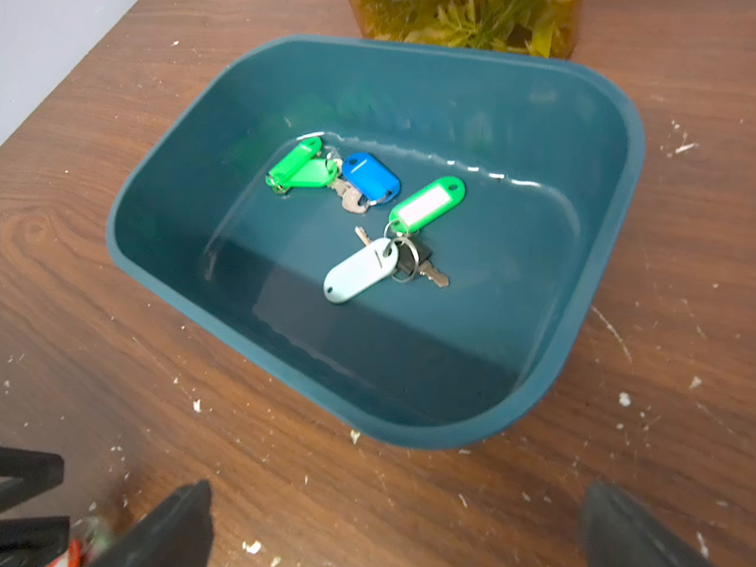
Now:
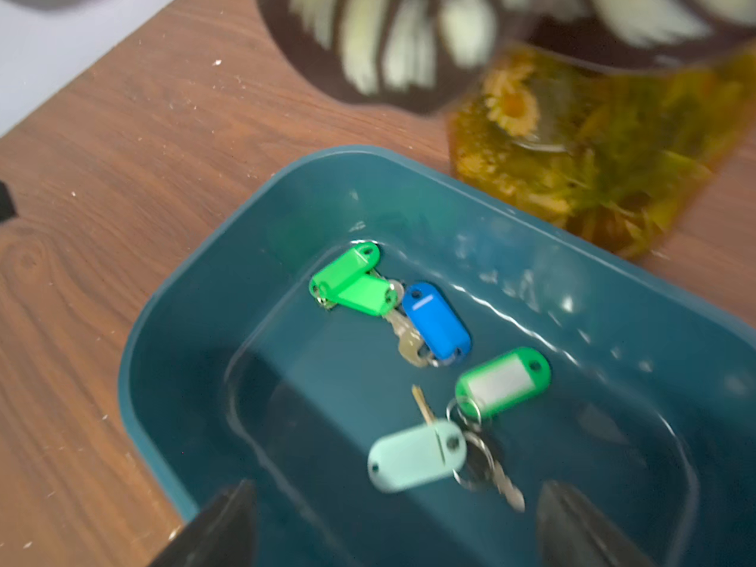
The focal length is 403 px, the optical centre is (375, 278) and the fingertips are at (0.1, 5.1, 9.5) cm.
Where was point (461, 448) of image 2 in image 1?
[393, 253]
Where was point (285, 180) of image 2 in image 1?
[222, 82]
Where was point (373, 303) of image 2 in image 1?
[319, 178]
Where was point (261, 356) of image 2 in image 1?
[231, 239]
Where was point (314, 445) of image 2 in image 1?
[281, 289]
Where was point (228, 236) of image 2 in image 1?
[179, 137]
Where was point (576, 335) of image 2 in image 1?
[484, 149]
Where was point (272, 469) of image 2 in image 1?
[249, 313]
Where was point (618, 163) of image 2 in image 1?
[493, 1]
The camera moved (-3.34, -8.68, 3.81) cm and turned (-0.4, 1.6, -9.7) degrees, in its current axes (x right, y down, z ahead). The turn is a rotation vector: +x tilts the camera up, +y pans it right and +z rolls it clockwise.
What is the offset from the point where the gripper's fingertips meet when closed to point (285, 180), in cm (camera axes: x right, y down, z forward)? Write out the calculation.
Same point in image 1: (222, 82)
Lens distortion: small
Without the rotation = (222, 82) rotated by (0.4, -1.6, 9.7) degrees = (245, 52)
Shift in y = 52 - 180 = -128 px
Pixels from centre = 52 - 278 = -226 px
Depth = (focal length × move down - pixels from centre × move ahead) / shift = (403 × (-8.68) - (-226) × 3.81) / (-128) = (-3498.04 - (-861.06)) / (-128) = -2636.98 / (-128) = 20.6 cm
Right of the camera ≈ -4.6 cm
Down from the camera ≈ -4.7 cm
From the fingertips = (right, down, depth) - fingertips = (-4.6, -4.7, 20.6) - (0.1, 5.1, 9.5) = (-4.7, -9.8, 11.1) cm
Would closing now pinch that exact spot? no
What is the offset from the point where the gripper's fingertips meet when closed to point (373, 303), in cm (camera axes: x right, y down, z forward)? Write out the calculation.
Same point in image 1: (319, 178)
Lens distortion: small
Without the rotation = (319, 178) rotated by (0.4, -1.6, 9.7) degrees = (325, 166)
Shift in y = 166 - 303 = -137 px
Pixels from centre = 166 - 278 = -112 px
Depth = (focal length × move down - pixels from centre × move ahead) / shift = (403 × (-8.68) - (-112) × 3.81) / (-137) = (-3498.04 - (-426.72)) / (-137) = -3071.32 / (-137) = 22.4 cm
Right of the camera = (x - centre x) × depth / focal length = (373 - 375) × 22.4 / 403 = -0.1 cm
Down from the camera = (y - centre y) × depth / focal length = (303 - 278) × 22.4 / 403 = 1.4 cm
From the fingertips = (right, down, depth) - fingertips = (-0.1, 1.4, 22.4) - (0.1, 5.1, 9.5) = (-0.2, -3.7, 12.9) cm
Would closing now pinch that exact spot? no
